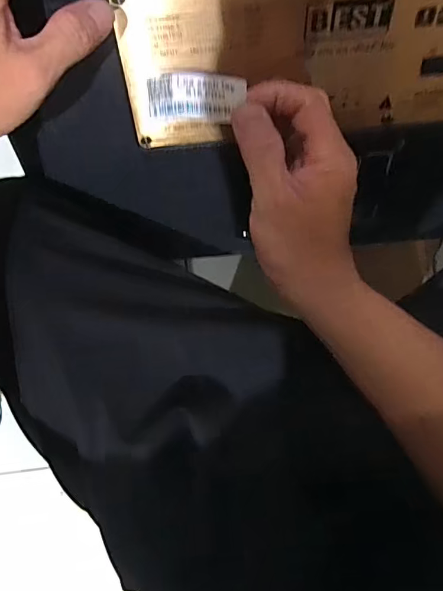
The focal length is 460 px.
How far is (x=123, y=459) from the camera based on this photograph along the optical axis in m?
0.320

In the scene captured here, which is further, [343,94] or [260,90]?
[343,94]

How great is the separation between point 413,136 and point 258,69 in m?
0.141

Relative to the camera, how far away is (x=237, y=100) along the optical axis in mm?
261

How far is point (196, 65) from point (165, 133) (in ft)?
0.190

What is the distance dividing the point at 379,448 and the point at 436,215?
20.6 cm

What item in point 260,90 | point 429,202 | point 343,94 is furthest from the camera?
point 429,202

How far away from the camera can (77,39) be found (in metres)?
0.233

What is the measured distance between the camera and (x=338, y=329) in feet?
0.900

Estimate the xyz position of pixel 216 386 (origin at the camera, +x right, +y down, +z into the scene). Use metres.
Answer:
(-0.004, 0.070, 0.354)

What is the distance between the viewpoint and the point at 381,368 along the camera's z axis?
0.895 ft

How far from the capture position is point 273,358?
1.180 ft

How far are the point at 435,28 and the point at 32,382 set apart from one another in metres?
0.357

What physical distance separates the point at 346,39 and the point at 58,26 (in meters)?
0.183

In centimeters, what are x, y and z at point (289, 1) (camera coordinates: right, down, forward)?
(4.1, -17.9, 27.7)

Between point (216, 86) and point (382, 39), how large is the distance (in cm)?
12.6

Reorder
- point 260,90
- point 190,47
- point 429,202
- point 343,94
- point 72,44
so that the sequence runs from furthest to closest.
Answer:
point 429,202
point 343,94
point 190,47
point 260,90
point 72,44

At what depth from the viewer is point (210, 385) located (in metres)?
0.353

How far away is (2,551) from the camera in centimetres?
78.1

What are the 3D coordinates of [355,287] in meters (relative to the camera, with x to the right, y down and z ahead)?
(0.078, -0.005, 0.270)

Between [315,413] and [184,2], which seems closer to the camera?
[184,2]

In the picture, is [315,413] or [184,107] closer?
[184,107]

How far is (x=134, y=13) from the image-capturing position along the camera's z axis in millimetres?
277
